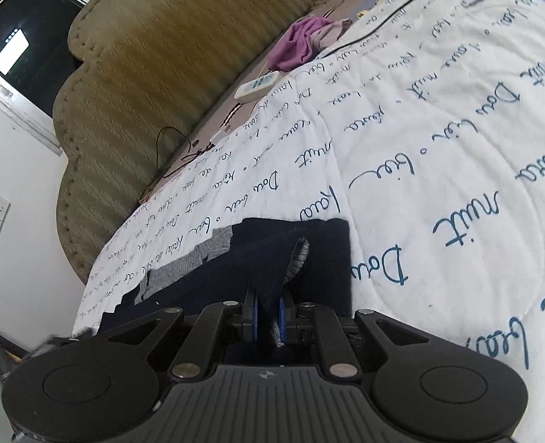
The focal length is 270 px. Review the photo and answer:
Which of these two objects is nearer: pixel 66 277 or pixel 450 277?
pixel 450 277

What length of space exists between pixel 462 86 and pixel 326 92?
0.172 m

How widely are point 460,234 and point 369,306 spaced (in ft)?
0.207

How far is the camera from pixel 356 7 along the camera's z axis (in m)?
0.658

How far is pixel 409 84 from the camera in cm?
19.7

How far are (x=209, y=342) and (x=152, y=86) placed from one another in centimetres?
105.3

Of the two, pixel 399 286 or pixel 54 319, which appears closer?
pixel 399 286

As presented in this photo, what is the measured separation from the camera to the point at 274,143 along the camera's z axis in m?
0.310

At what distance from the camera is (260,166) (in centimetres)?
29.9

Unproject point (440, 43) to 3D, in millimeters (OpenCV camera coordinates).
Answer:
(167, -177, 181)

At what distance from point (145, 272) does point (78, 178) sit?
2.246 ft

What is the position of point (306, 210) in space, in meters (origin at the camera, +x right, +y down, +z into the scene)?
(0.027, -0.009, 0.208)

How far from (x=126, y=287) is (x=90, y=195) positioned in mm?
622

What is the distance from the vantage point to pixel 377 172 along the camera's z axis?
177 mm

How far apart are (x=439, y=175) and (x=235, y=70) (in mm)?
1118

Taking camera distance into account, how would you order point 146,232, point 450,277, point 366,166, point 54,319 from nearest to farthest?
point 450,277 → point 366,166 → point 146,232 → point 54,319

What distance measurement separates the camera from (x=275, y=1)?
3.409 ft

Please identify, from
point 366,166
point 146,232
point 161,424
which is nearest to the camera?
point 161,424

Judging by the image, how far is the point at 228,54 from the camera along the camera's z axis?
0.989 metres

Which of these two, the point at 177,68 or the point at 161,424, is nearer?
the point at 161,424

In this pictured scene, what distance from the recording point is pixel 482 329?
0.081 meters

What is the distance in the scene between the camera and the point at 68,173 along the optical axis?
2.465 ft

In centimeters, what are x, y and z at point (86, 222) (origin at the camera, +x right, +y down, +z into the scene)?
(-68.8, -0.1, 81.7)
